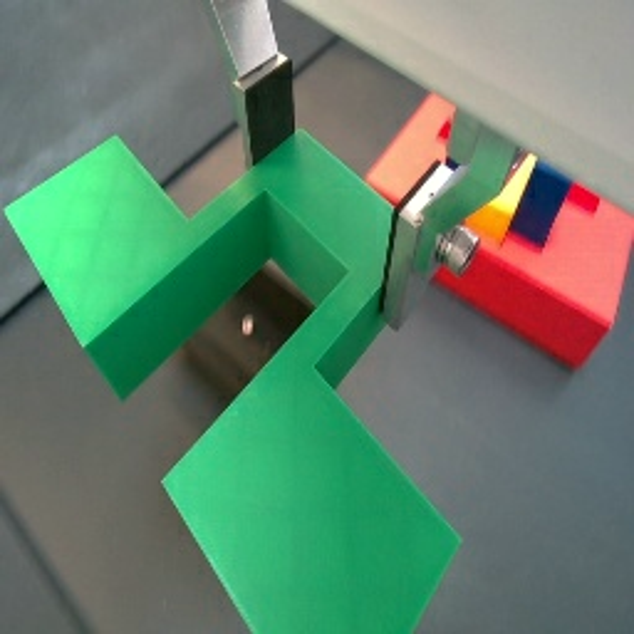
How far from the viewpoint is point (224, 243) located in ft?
0.507

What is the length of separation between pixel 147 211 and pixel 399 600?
133 mm

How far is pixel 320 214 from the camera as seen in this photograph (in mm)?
152

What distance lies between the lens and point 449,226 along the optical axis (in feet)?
0.366

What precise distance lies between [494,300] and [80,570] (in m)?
0.373

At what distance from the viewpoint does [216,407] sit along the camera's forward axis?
32.8 centimetres

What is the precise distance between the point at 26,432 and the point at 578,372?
0.479 meters

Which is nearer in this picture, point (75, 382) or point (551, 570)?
point (551, 570)

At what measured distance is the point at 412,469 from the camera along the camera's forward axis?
0.304 meters

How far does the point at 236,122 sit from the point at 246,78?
0.403 metres

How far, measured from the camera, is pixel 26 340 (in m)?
0.358

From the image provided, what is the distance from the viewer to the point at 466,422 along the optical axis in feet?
1.059

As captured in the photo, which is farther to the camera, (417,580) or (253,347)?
(253,347)

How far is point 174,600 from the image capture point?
0.260 meters

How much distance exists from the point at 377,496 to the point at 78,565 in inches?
10.30

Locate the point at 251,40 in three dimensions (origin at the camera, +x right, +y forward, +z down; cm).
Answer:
(-2.2, 14.6, -7.9)

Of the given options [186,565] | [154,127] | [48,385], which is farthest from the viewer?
[154,127]

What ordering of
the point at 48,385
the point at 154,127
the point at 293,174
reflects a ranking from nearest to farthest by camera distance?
the point at 293,174 < the point at 48,385 < the point at 154,127

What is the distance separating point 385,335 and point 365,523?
26.6 centimetres

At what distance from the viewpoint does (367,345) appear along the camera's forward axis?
0.151m

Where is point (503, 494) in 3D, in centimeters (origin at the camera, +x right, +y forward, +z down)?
(14.9, 29.5, 10.3)

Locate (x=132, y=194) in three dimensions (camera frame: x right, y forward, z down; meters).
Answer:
(-0.072, 0.155, -0.037)

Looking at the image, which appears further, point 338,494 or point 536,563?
point 536,563
